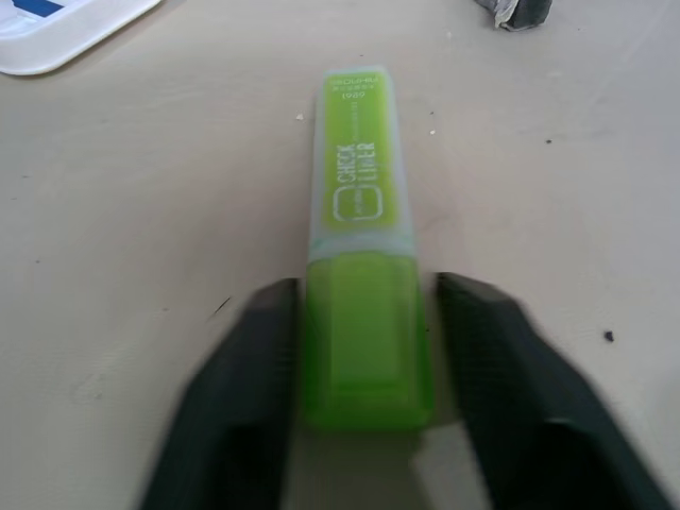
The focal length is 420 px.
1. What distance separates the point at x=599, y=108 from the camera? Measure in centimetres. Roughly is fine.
14 cm.
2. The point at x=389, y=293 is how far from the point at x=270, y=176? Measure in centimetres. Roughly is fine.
7 cm.
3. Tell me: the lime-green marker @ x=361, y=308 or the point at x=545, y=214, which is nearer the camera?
The lime-green marker @ x=361, y=308.
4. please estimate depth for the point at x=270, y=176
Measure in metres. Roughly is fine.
0.14 m.
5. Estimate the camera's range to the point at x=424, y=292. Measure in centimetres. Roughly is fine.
11 cm.
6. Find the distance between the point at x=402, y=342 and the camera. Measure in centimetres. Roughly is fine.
8 cm.
